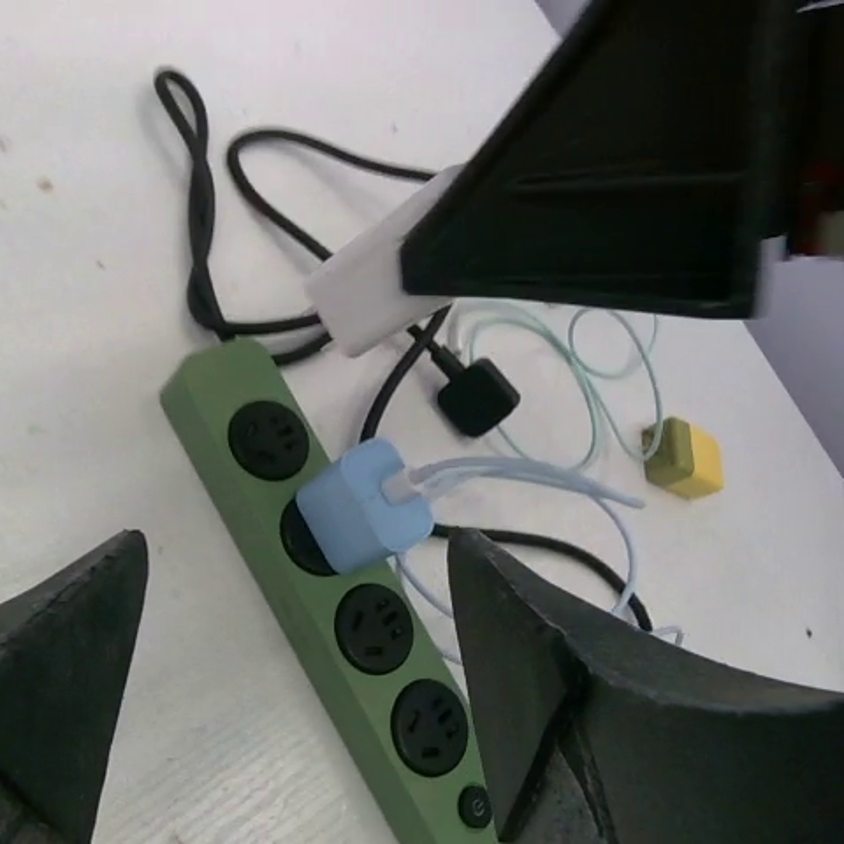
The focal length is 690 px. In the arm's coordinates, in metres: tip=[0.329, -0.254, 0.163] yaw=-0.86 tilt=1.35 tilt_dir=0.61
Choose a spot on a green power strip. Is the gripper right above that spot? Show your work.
Green power strip: pixel (433, 799)
Going straight down, the gripper lands at: (152, 648)
Gap right in the picture ≈ 0.110 m
Gap up in the picture ≈ -0.053 m
Picture right, in the arm's axes = (cos(yaw), sin(yaw)) = (cos(-0.86), sin(-0.86)) = (0.652, -0.758)
Picture up, in the arm's axes = (-sin(yaw), cos(yaw)) = (0.758, 0.652)
Move = gap right × picture right + gap up × picture up = 0.110 × (0.652, -0.758) + (-0.053) × (0.758, 0.652) = (0.032, -0.118) m
Goal = tip + move = (0.329, -0.254) + (0.032, -0.118) = (0.361, -0.372) m
Distance to move = √(0.032² + (-0.118)²) = 0.122 m
Lined up (within 0.02 m)? 0.122 ≥ 0.02, so no
